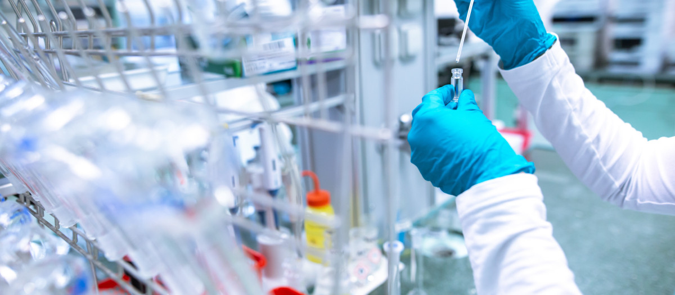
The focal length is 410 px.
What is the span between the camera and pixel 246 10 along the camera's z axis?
3.42 feet

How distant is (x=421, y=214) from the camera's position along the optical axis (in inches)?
59.1

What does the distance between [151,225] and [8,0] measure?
1.48 feet

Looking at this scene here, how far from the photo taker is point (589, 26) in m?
4.61

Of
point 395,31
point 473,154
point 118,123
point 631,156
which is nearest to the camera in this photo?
point 118,123

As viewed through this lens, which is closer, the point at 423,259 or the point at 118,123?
the point at 118,123

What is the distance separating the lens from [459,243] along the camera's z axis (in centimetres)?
123

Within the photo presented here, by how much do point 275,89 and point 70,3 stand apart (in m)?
0.90

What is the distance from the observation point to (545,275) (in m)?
0.46

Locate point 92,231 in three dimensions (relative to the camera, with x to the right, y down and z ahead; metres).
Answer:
(-0.24, 0.08, 0.39)

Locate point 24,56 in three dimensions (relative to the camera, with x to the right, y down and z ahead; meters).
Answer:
(-0.36, -0.10, 0.46)

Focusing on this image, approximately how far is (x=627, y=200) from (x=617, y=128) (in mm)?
134

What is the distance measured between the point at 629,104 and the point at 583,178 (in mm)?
4472

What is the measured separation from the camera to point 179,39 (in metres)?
0.33

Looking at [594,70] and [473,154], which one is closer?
[473,154]

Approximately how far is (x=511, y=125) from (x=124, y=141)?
383 cm

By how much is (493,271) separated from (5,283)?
1.76 feet

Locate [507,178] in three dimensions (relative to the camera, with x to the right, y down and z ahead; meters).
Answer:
(0.21, 0.04, 0.50)

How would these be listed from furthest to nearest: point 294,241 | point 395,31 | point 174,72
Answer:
point 395,31 → point 174,72 → point 294,241

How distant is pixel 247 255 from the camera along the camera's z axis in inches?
27.4

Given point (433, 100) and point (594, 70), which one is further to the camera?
point (594, 70)

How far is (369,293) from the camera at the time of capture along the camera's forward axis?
37.6 inches

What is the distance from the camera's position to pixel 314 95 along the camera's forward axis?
50.4 inches
